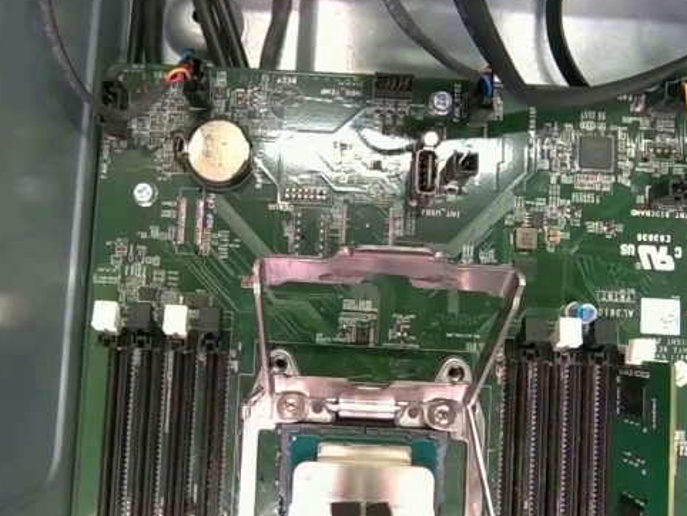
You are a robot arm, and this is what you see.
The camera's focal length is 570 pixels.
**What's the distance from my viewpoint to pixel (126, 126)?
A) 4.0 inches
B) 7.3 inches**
B

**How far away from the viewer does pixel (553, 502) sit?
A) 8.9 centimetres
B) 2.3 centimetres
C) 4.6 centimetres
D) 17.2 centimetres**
D

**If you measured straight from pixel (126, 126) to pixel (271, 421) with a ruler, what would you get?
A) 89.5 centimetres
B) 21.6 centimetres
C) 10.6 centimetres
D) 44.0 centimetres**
C

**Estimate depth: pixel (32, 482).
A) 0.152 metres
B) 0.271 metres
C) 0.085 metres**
A

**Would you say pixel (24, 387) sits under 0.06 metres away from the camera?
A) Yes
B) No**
B

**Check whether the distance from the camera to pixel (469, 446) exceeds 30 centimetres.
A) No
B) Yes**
A

